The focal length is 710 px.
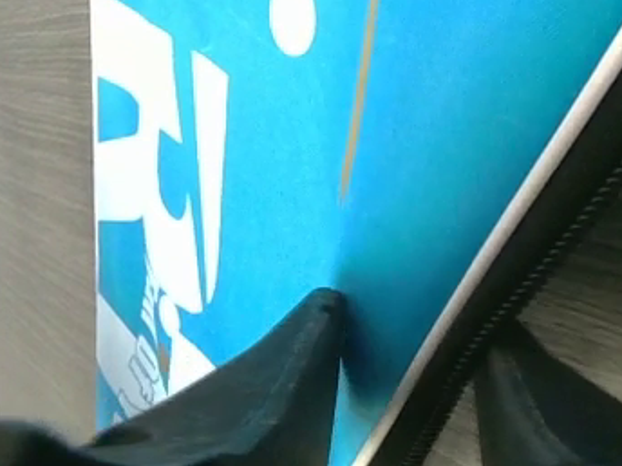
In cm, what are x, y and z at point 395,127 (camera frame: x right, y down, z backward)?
(1.5, -1.9, -12.6)

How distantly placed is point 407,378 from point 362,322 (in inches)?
0.59

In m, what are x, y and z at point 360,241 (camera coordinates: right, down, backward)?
(0.010, 0.002, -0.139)

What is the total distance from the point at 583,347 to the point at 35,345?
39.7 cm

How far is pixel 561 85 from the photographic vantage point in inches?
3.77

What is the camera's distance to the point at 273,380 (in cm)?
9.7

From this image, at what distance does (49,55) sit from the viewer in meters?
0.36

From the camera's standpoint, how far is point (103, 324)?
29.0 cm

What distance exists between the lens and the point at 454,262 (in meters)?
0.12

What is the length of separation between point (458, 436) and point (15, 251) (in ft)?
1.17

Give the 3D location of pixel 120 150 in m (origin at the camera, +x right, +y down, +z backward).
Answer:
(-0.062, -0.027, -0.245)

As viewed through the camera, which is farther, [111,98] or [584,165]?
[111,98]

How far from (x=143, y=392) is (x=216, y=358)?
7.0 centimetres

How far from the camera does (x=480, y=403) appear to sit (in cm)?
13.4

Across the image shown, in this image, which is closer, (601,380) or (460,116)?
(460,116)

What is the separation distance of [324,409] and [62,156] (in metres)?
0.28

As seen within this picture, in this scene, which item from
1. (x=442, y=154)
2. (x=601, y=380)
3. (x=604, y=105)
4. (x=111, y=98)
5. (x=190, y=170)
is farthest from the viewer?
(x=111, y=98)

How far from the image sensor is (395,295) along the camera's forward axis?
13.1cm

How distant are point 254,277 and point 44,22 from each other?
0.24 meters

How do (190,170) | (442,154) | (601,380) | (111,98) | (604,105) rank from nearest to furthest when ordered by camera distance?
(604,105) → (442,154) → (601,380) → (190,170) → (111,98)

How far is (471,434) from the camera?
0.18 metres

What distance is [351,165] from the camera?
0.14 meters

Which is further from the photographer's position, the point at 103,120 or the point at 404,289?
the point at 103,120
